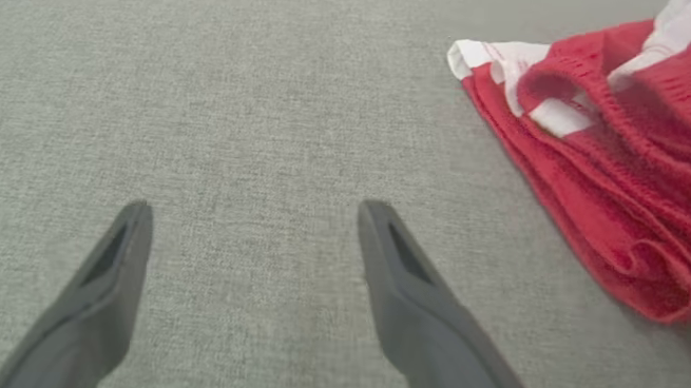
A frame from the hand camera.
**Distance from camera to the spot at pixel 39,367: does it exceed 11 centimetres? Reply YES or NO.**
NO

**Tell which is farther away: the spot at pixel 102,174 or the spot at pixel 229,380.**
The spot at pixel 102,174

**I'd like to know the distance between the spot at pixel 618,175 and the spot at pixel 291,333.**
13 centimetres

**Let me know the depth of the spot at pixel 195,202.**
19 centimetres

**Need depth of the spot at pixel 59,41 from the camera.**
24 centimetres

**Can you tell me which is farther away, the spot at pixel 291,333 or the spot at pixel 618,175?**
The spot at pixel 618,175

